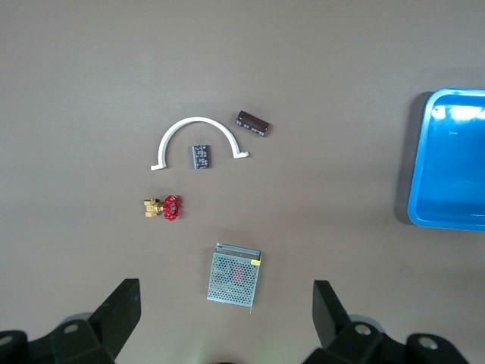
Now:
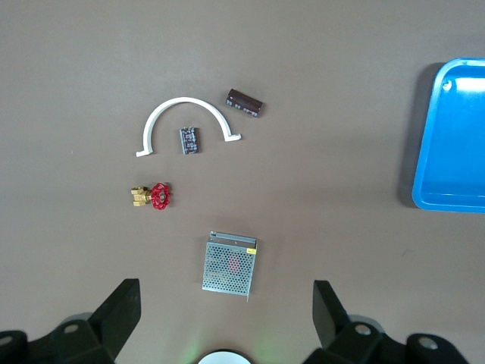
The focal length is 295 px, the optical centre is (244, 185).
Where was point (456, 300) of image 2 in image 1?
[453, 317]
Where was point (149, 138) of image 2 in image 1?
[164, 153]
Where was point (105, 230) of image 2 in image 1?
[117, 239]
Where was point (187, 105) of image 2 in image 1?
[200, 124]
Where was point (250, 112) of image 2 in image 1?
[257, 132]
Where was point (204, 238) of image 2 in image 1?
[210, 249]
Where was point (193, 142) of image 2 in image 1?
[204, 158]
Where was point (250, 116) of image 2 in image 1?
[257, 135]
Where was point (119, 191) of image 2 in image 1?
[132, 202]
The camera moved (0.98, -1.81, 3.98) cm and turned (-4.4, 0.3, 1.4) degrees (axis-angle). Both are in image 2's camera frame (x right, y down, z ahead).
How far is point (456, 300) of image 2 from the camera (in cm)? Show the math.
In image 1: (453, 317)
Lens distortion: small
With the camera's turn undone = (453, 317) rotated by (4.4, -0.3, -1.4) degrees = (447, 285)
Disparity in y = 285 - 300 = -15 px
Pixels from centre = 285 - 185 = 100 px
Depth = (focal length · move down - pixels from centre · move ahead) / disparity = (295 · (-1.81) - 100 · 3.98) / (-15) = (-533.95 - 398) / (-15) = -931.95 / (-15) = 62.1 cm
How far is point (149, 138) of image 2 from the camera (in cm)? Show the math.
In image 1: (164, 153)
Lens distortion: small
With the camera's turn undone = (164, 153) rotated by (4.4, -0.3, -1.4) degrees = (160, 132)
Disparity in x = 160 - 149 = 11 px
Pixels from centre = 160 - 244 = -84 px
Depth = (focal length · move right - pixels from centre · move ahead) / disparity = (295 · 0.98 - (-84) · 3.98) / 11 = (289.1 - (-334.32)) / 11 = 623.42 / 11 = 56.7 cm
